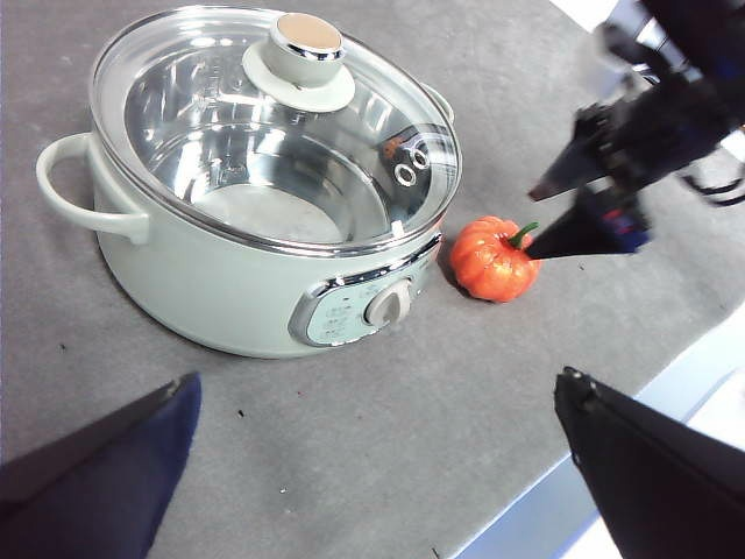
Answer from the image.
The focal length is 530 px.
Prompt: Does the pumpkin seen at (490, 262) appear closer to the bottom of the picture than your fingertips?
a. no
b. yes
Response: a

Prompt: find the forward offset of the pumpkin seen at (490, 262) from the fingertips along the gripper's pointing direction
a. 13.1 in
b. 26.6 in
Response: a

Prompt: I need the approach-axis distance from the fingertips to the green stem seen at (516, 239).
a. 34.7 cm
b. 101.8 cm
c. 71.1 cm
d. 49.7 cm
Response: a

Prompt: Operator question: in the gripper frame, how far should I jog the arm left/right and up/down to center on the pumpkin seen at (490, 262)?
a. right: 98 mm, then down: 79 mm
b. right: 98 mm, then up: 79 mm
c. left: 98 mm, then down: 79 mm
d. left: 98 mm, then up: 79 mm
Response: a

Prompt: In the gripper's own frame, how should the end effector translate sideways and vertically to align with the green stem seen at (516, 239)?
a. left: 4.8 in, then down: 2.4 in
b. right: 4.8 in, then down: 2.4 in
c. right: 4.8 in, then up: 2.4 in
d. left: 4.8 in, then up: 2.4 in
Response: b

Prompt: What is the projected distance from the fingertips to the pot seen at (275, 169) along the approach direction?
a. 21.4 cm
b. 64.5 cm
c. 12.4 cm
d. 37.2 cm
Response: d

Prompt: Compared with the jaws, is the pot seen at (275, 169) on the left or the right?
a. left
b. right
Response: a

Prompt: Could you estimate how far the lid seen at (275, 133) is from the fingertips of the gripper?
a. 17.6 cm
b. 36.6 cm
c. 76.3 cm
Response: b

